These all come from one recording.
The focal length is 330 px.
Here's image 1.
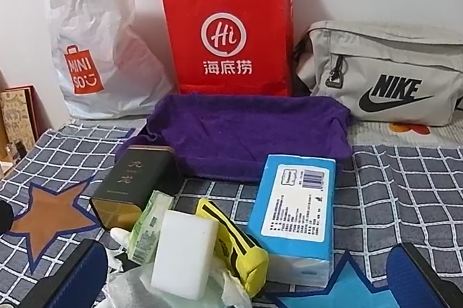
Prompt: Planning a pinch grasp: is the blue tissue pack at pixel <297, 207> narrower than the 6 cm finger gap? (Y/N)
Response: N.

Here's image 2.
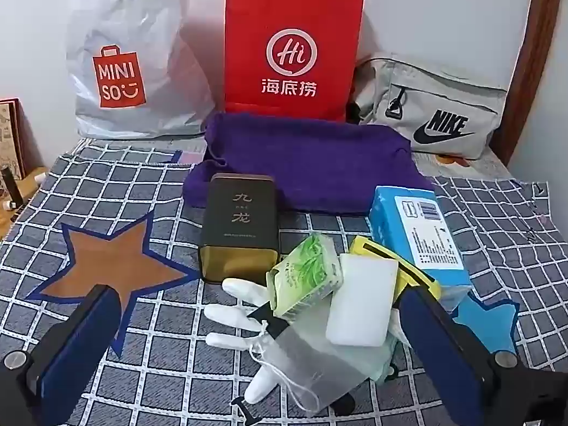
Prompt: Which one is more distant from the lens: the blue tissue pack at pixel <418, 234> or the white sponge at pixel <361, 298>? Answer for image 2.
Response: The blue tissue pack.

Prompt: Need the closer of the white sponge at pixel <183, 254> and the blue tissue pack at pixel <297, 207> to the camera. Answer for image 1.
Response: The white sponge.

